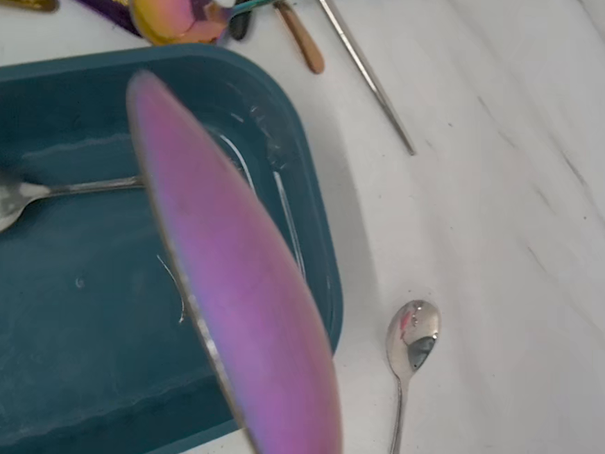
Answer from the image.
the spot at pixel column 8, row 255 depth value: 24.4 centimeters
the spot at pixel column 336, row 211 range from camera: 30.5 centimeters
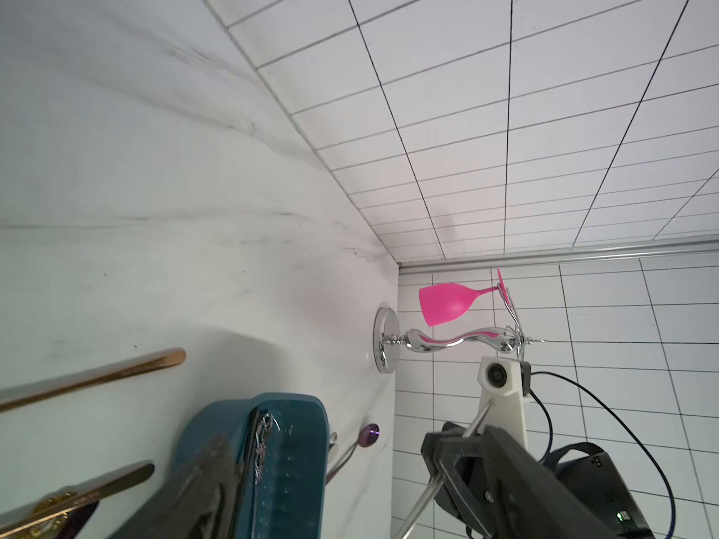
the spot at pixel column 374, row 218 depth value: 69.8 centimeters
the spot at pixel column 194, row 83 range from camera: 29.5 centimeters
